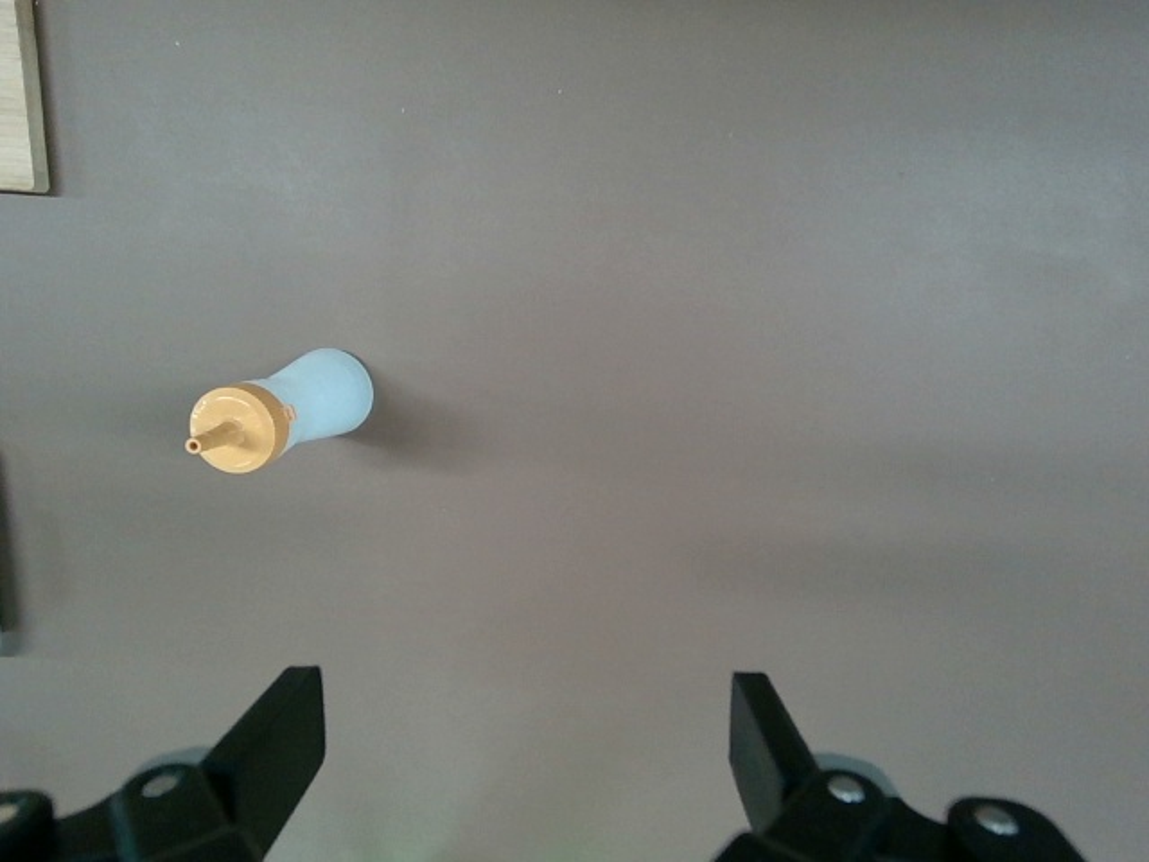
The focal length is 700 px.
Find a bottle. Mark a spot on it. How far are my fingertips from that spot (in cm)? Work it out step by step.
Where the fingertips would meet: at (533, 687), depth ~ 16.4 cm
Bottle: at (245, 422), depth ~ 40.9 cm
Ahead = object depth - fingertip depth = 40.9 - 16.4 = 24.5 cm
Right of the fingertips ~ -18.7 cm
Down from the fingertips ~ -6.6 cm
Straight-line distance = sqrt(ahead**2 + right**2 + down**2) = sqrt(24.5**2 + (-18.7)**2 + (-6.6)**2) = 31.5 cm
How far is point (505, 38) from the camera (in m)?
0.509
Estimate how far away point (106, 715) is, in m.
0.645
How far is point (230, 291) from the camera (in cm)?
55.6
